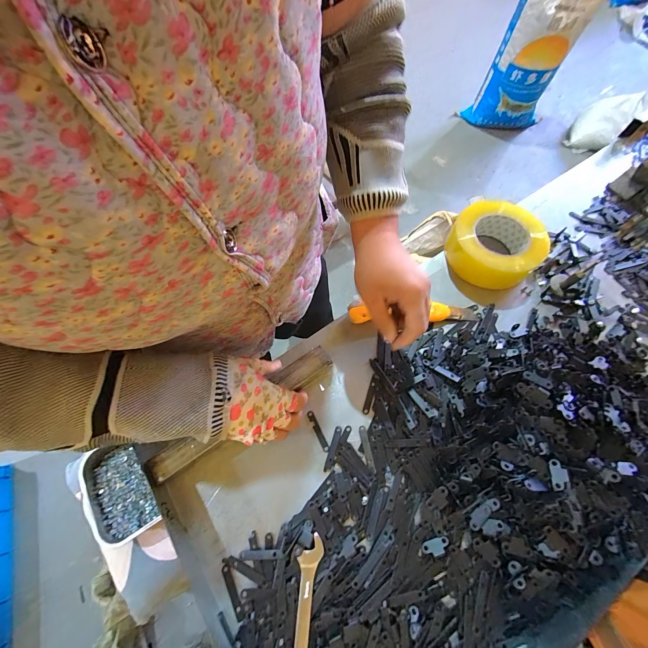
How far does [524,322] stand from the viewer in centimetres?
42.2

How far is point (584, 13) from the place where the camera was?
4.189 ft

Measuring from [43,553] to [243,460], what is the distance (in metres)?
1.223

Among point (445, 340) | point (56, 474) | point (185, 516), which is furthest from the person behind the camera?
point (56, 474)

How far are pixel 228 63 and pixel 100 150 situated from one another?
0.254 ft

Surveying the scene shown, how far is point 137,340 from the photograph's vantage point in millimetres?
224

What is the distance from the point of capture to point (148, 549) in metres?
0.507

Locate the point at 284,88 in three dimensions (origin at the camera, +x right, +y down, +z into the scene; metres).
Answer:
(-0.024, -0.143, 0.177)

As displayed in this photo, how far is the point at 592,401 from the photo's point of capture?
0.325 m

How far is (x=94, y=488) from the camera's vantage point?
53.6cm

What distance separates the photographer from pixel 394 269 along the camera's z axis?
29.6 cm

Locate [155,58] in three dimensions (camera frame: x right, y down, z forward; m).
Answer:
(-0.075, -0.118, 0.130)

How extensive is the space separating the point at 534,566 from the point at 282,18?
49.5 cm

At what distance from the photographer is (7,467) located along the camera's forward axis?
3.389ft

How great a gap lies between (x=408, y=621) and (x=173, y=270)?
39.2cm

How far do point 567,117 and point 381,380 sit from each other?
2381 mm

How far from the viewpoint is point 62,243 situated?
143 millimetres

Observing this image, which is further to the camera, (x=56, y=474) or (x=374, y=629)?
(x=56, y=474)

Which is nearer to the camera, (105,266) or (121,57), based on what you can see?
(121,57)

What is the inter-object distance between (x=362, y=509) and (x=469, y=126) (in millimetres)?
2406

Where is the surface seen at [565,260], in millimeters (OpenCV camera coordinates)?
(379, -99, 457)

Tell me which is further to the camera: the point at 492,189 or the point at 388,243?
the point at 492,189

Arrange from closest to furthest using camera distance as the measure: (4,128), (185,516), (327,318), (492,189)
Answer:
(4,128)
(185,516)
(327,318)
(492,189)
